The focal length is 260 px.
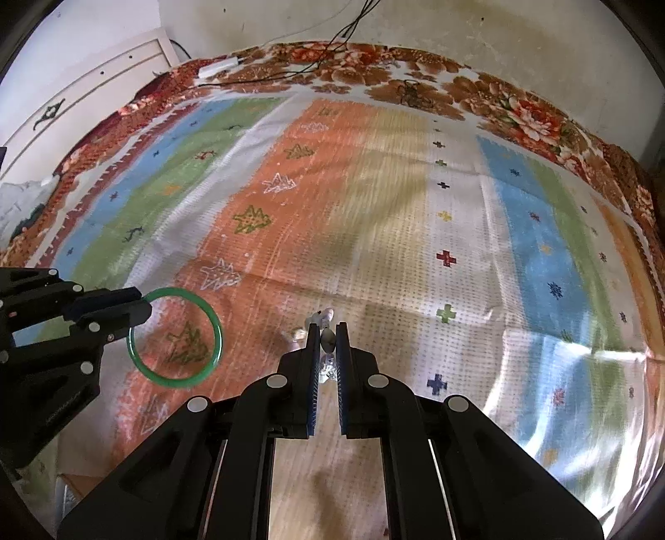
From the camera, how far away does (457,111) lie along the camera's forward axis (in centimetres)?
43.6

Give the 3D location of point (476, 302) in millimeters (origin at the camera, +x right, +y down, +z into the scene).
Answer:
(122, 26, 189)

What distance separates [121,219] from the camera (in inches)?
9.71

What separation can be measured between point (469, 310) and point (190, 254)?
0.837 feet

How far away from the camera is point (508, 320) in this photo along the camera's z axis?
6.96 inches

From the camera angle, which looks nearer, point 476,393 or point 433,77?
point 476,393

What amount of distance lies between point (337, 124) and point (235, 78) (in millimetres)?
460

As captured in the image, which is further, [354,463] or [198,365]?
[198,365]

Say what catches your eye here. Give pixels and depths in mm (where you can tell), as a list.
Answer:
- flowery cover (519,111): 438 mm
- white wall (478,33)

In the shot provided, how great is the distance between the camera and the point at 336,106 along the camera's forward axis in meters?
0.399

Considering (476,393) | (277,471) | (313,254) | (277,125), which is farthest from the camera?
(277,125)

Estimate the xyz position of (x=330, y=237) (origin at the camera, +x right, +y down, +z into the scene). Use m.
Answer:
(-0.001, -0.031, 0.229)

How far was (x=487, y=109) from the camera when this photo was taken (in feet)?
1.473

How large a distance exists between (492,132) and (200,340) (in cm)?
61.0

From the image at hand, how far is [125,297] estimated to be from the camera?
0.121 metres

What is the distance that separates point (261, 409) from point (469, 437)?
0.056 m

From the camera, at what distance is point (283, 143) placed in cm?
32.4

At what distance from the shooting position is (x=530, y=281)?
0.658 ft
